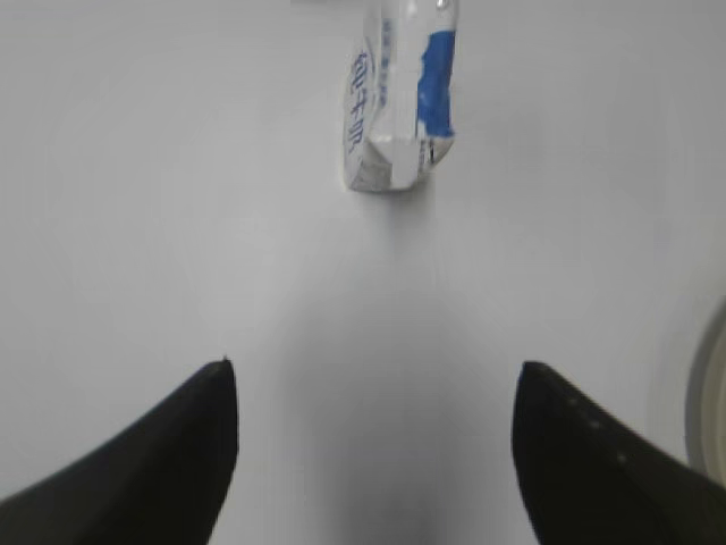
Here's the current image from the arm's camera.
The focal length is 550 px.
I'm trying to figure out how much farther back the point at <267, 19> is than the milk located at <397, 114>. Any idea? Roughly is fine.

about 10 cm

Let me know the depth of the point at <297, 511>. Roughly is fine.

about 29 cm

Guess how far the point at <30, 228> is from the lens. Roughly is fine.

about 29 cm

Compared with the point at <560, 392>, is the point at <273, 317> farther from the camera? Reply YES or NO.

YES

